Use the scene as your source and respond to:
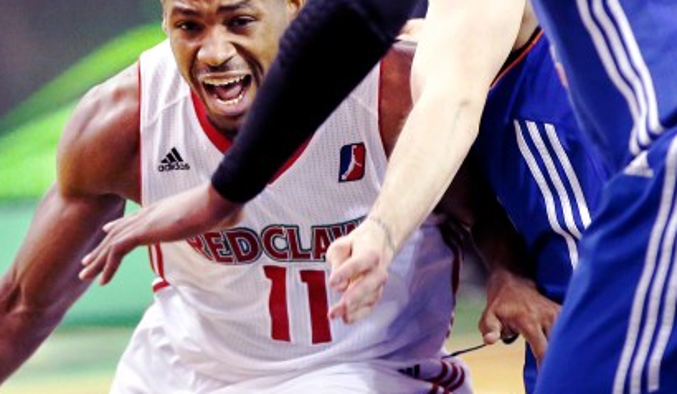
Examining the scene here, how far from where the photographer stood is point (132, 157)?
809 cm

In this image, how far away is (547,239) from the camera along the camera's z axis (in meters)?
7.45

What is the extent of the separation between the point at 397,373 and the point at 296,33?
3.00 meters

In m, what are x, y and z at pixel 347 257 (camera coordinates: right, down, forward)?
(0.01, 0.09, 5.67)

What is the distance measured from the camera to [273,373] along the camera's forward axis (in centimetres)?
814

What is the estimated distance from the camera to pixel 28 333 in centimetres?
842

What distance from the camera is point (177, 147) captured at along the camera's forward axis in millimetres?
8048

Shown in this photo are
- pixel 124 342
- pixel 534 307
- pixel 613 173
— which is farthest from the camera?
pixel 124 342

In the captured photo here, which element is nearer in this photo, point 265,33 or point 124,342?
point 265,33

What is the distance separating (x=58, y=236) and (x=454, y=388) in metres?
0.87

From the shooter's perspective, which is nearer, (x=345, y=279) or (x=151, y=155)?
(x=345, y=279)

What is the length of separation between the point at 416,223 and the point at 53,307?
2.45m

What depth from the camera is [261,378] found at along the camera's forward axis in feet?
26.8

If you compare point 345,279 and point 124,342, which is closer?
point 345,279

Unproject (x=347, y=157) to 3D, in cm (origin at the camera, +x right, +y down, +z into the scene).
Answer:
(2, -8, 791)

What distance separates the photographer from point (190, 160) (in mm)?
8032

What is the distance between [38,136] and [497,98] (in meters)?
11.5

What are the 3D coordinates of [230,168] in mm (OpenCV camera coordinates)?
(-143, -37, 5356)

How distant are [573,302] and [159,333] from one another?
358 centimetres

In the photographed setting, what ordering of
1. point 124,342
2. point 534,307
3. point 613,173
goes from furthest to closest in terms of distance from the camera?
point 124,342, point 534,307, point 613,173

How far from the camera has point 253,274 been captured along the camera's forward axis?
811 centimetres

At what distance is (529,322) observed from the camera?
720 centimetres

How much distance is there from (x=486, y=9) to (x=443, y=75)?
409 millimetres
